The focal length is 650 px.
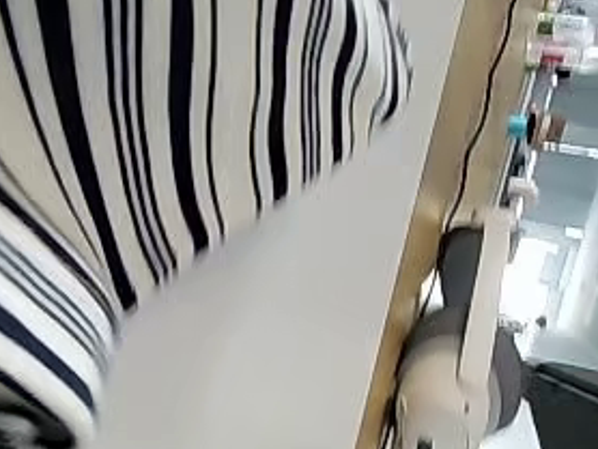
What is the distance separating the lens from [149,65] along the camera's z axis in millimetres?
108

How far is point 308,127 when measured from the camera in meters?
0.151

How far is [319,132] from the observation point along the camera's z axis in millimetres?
155

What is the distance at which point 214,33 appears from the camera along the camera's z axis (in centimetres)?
11.5

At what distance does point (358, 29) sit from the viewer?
0.148 metres

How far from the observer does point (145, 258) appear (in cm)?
12.6

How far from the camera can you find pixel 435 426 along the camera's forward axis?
515 mm

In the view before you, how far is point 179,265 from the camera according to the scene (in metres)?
0.136

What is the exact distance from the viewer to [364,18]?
0.149m
